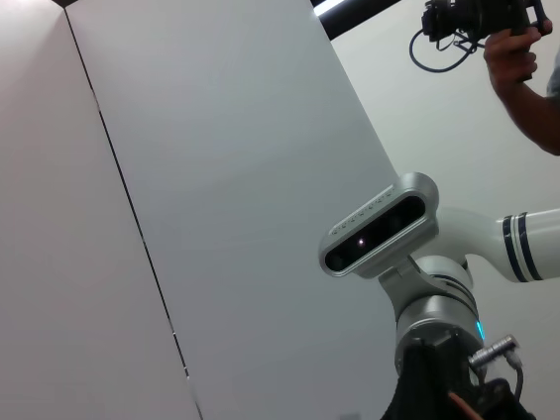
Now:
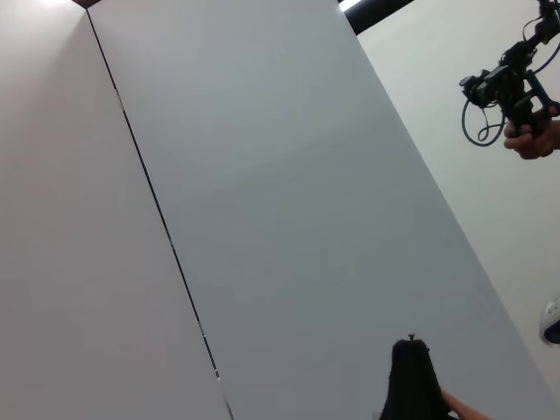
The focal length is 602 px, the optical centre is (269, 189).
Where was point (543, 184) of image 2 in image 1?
[510, 191]
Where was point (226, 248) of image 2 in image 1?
[199, 249]
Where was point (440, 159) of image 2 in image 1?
[412, 164]
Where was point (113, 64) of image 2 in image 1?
[90, 64]
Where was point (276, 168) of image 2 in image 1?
[250, 172]
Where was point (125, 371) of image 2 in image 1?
[96, 370]
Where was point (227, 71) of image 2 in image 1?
[204, 75]
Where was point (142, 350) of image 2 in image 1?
[113, 349]
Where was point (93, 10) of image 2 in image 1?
[71, 9]
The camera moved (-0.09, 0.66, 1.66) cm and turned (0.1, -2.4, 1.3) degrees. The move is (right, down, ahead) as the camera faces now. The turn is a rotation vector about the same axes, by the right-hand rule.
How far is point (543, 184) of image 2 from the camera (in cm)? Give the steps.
In image 1: (510, 191)
Lens distortion: small
Without the rotation = (510, 191) rotated by (-0.1, 2.4, -1.3) degrees = (540, 186)
Parallax in x = 540 - 543 = -3 px, too small to triangulate
Depth by eye ≈ 205.2 cm
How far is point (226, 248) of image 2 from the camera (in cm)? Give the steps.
In image 1: (199, 249)
Lens distortion: small
Without the rotation = (199, 249) rotated by (-0.1, 2.4, -1.3) degrees = (226, 251)
Parallax in y = 251 - 248 = 3 px, too small to triangulate
Depth by eye ≈ 91.7 cm
